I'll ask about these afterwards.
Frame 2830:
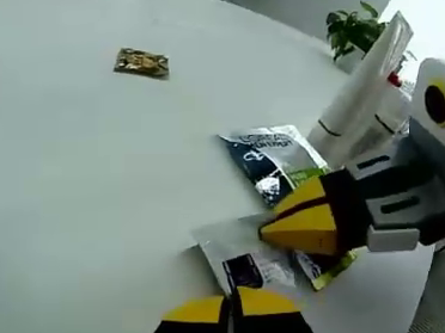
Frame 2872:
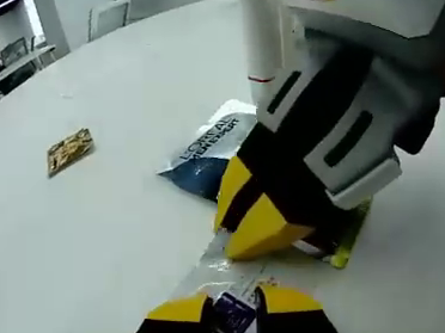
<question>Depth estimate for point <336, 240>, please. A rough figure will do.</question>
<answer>Approximately 0.14 m.</answer>
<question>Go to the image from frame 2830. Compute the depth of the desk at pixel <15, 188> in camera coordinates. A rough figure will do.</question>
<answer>Approximately 0.12 m.</answer>
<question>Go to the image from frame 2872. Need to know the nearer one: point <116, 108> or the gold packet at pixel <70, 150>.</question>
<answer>The gold packet at pixel <70, 150>.</answer>
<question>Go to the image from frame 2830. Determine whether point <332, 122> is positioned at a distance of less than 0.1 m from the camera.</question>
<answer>No.</answer>
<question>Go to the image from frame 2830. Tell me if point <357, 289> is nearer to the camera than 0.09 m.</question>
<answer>No.</answer>
